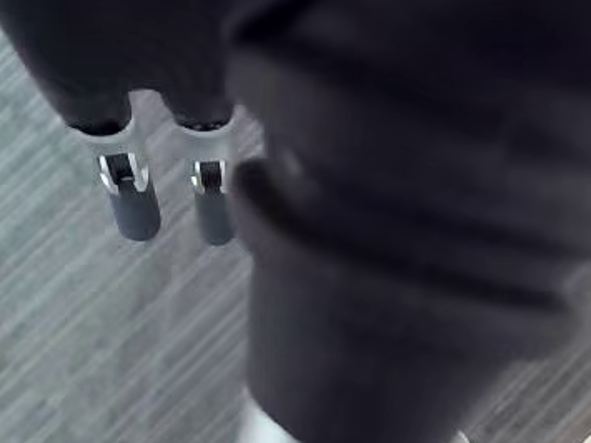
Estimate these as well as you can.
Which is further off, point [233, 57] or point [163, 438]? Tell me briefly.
Of point [233, 57] and point [163, 438], the one with the larger depth is point [163, 438].

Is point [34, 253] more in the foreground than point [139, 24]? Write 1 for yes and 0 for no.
0

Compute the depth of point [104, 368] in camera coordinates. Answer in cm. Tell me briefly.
The camera is separated from point [104, 368] by 56.0 cm.

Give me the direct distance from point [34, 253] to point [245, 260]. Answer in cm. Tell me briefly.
Measured in 3D, the distance from point [34, 253] to point [245, 260] is 24.8 cm.

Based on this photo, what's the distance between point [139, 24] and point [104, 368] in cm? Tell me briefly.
A string stretched from point [139, 24] to point [104, 368] would measure 55.0 cm.

